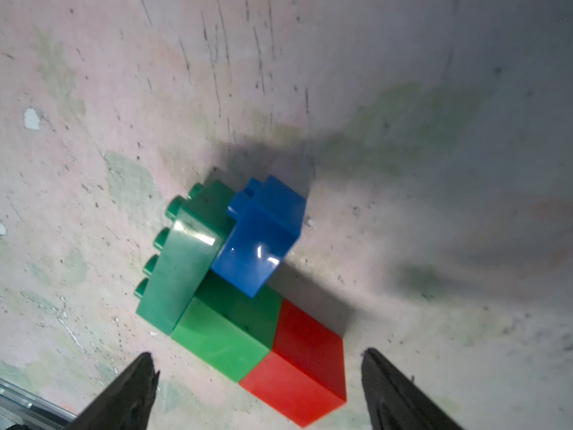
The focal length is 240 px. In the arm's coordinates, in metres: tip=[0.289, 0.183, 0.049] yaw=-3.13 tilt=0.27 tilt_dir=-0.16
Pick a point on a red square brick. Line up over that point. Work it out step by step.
Red square brick: at (297, 381)
Where the gripper would land: (261, 333)
Gap right in the picture ≈ 0.018 m
Gap up in the picture ≈ -0.020 m
Picture right, in the arm's axes = (cos(yaw), sin(yaw)) = (cos(-3.13), sin(-3.13)) = (-1.000, -0.012)
Picture up, in the arm's axes = (-sin(yaw), cos(yaw)) = (0.012, -1.000)
Move = gap right × picture right + gap up × picture up = 0.018 × (-1.000, -0.012) + (-0.020) × (0.012, -1.000) = (-0.018, 0.020) m
Target = tip + move = (0.289, 0.183) + (-0.018, 0.020) = (0.271, 0.203) m
Distance to move = √((-0.018)² + 0.020²) = 0.027 m
Lined up to begin with (within 0.02 m)? 0.027 ≥ 0.02, so no
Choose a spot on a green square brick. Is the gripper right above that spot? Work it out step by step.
Green square brick: at (226, 327)
Where the gripper would land: (261, 333)
Gap right in the picture ≈ -0.015 m
Gap up in the picture ≈ 0.003 m
Picture right, in the arm's axes = (cos(yaw), sin(yaw)) = (cos(-3.13), sin(-3.13)) = (-1.000, -0.012)
Picture up, in the arm's axes = (-sin(yaw), cos(yaw)) = (0.012, -1.000)
Move = gap right × picture right + gap up × picture up = -0.015 × (-1.000, -0.012) + 0.003 × (0.012, -1.000) = (0.015, -0.003) m
Target = tip + move = (0.289, 0.183) + (0.015, -0.003) = (0.304, 0.180) m
Distance to move = √(0.015² + (-0.003)²) = 0.015 m
Lined up (within 0.02 m)? 0.015 < 0.02, so yes
